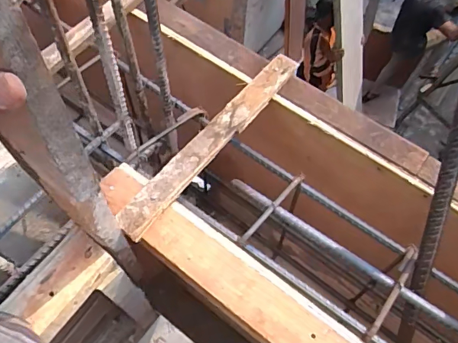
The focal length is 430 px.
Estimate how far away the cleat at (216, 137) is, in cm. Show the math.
Edges: (287, 58), (124, 232)
Physical size ≈ 30.2 cm
Size in the image = √((287 - 124)² + (232 - 58)²) = 238 px
Distance from the camera = focal length · physical size / size in the image = 430 · 30.2 / 238 = 54.6 cm
